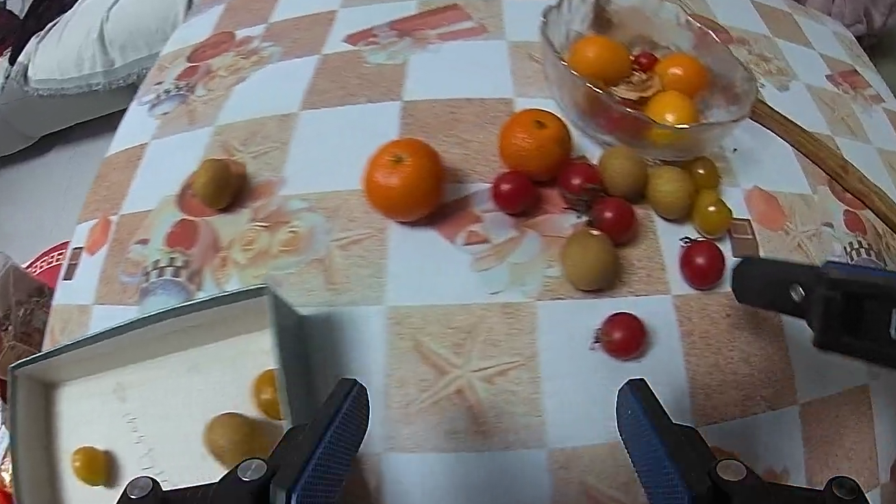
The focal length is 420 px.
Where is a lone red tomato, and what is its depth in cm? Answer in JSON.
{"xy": [623, 334], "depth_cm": 16.5}
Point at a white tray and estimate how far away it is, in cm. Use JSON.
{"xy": [146, 374], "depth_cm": 15.8}
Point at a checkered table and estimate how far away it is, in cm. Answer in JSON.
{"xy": [475, 271], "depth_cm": 19.1}
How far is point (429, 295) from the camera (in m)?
0.186
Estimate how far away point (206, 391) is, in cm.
15.8
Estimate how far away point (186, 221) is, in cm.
19.9
